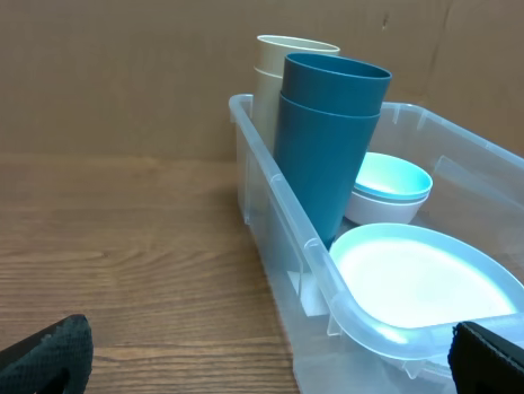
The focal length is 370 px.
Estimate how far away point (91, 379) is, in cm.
25.4
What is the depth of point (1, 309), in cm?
29.7
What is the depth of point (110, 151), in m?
0.58
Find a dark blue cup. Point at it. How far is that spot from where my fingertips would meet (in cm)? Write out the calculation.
Where the fingertips would meet: pixel (270, 334), depth ≈ 9.5 cm
Dark blue cup: pixel (336, 85), depth ≈ 27.1 cm
Ahead = object depth - fingertip depth = 27.1 - 9.5 = 17.6 cm
Right of the fingertips ≈ 4.7 cm
Down from the fingertips ≈ -12.2 cm
Total distance = √(ahead² + right² + down²) = √(17.6² + 4.7² + (-12.2)²) = 21.9 cm
